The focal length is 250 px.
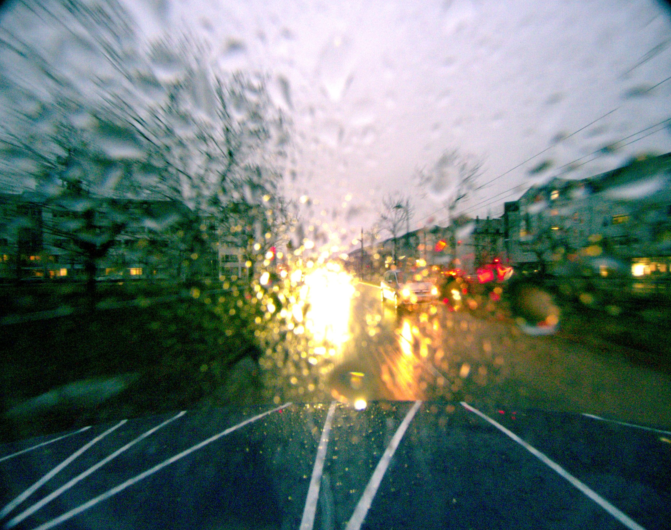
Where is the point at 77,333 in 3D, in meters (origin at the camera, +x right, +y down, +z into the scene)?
(-6.78, 1.81, 6.54)

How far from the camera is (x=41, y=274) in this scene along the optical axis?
63286mm

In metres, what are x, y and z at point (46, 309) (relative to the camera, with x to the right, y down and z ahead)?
(-12.56, 1.96, 10.84)

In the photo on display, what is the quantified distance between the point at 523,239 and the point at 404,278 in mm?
51896

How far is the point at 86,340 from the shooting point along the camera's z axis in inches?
226

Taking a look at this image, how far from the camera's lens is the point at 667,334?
5.63 meters

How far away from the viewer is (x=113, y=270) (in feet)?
211

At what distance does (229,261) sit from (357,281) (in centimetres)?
4635

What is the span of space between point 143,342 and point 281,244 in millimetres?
14445

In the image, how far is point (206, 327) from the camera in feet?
22.9

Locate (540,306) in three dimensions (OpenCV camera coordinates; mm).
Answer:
(7936, 1614, 9699)

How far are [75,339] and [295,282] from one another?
730 inches

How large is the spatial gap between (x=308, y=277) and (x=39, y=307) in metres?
42.5

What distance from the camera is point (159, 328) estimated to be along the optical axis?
22.8 ft

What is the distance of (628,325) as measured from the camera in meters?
6.49

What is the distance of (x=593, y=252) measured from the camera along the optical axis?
100.0ft

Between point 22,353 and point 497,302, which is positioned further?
point 497,302

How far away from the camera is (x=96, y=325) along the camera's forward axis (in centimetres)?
741

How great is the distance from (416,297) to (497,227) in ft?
58.8

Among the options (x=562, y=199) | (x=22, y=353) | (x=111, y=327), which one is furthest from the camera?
(x=562, y=199)

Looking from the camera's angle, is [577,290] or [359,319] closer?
[359,319]

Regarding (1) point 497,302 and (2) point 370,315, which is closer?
(2) point 370,315

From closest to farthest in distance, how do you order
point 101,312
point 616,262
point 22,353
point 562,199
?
point 22,353 → point 101,312 → point 616,262 → point 562,199
